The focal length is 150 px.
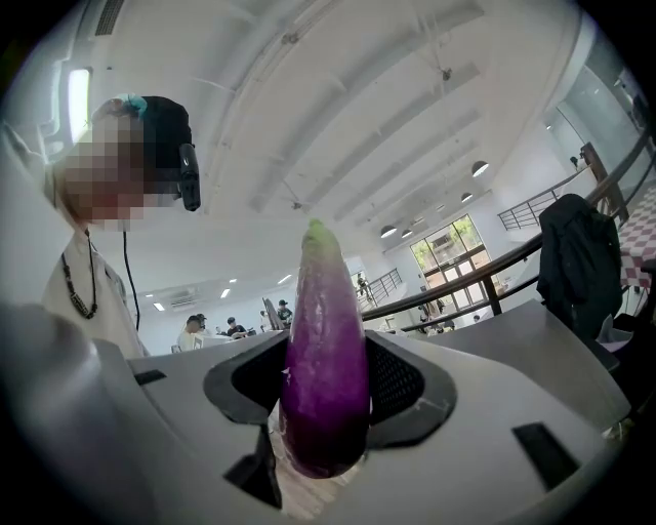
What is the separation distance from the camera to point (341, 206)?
451.6 cm

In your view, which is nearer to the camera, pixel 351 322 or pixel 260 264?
pixel 351 322

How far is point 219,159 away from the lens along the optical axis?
5.282 feet

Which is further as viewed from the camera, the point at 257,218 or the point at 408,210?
the point at 408,210

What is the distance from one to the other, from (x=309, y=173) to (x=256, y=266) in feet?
7.023

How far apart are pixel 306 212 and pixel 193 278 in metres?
3.102

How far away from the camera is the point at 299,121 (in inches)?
71.81

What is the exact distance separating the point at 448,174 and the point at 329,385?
634.8 cm

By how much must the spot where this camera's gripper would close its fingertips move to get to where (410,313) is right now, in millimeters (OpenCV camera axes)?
(3706, 2426, 6182)

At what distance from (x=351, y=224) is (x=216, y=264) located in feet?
14.601

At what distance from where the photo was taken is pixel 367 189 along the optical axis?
4.061m

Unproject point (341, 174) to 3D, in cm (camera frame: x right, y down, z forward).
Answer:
(31.0, -187.0, 324.3)

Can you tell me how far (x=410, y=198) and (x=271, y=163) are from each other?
4.725m

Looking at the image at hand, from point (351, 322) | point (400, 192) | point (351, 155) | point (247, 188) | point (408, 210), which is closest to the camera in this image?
point (351, 322)

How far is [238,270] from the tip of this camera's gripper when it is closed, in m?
2.880

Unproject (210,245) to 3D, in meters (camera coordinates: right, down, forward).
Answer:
(-2.006, -0.213, 2.290)

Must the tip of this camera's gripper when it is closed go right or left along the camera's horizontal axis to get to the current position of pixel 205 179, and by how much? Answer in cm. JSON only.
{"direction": "left", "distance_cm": 175.1}

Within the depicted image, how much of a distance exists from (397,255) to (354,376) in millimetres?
7461

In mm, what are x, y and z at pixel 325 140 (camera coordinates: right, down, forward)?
(-45, -2067, 2367)

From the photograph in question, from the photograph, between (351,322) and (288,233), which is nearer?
(351,322)

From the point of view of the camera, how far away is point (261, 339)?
8.7 centimetres

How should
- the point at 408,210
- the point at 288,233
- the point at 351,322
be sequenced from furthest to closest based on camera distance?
the point at 408,210
the point at 288,233
the point at 351,322

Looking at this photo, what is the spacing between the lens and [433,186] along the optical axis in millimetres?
4506

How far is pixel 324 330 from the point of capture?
3.35 inches

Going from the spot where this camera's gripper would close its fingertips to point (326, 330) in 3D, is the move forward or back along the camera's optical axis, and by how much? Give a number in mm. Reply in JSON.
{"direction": "back", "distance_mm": 21}

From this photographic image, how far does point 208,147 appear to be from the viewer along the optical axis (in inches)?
54.59

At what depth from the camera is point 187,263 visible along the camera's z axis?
1925 mm
